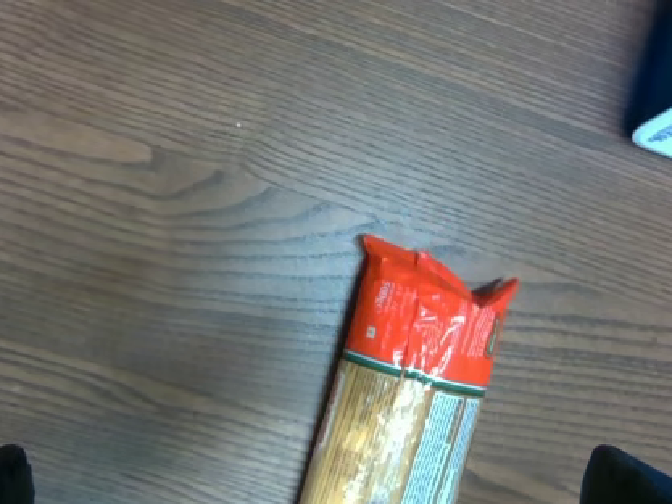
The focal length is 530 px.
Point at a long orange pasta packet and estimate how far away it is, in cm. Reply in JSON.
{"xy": [416, 364], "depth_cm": 27.2}
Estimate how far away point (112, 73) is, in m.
0.285
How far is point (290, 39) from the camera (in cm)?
29.8
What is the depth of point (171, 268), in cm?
29.1
